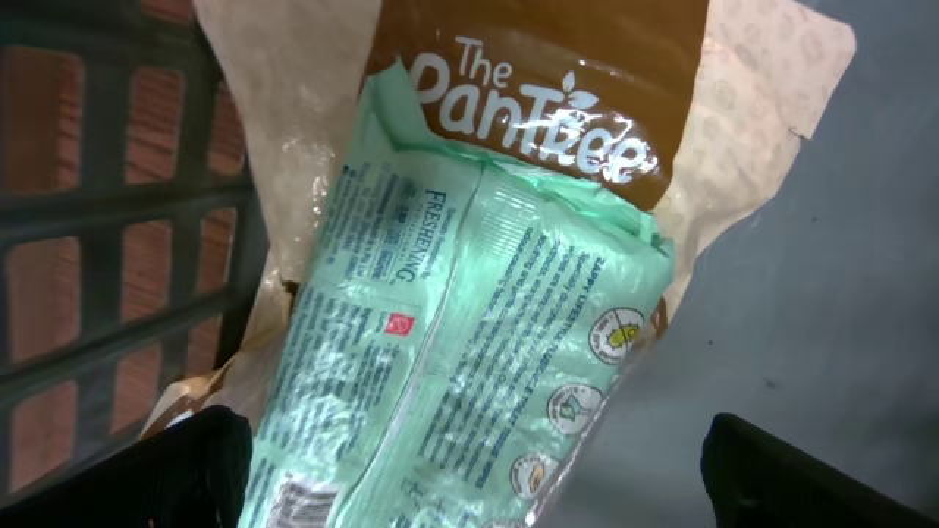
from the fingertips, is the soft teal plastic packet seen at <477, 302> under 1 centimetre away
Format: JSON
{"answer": false}
